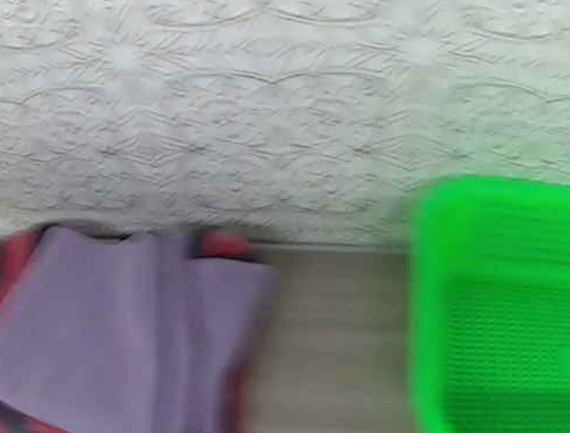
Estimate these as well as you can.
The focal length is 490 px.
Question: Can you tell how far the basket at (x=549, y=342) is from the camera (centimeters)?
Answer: 40.5 centimeters.

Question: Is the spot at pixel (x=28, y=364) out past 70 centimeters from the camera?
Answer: no

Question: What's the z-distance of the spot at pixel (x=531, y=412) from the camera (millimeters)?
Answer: About 359 millimeters from the camera.

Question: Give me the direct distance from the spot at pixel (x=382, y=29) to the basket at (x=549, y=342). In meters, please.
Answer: My estimate is 0.319 meters.

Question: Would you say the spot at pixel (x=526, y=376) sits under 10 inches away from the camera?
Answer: no

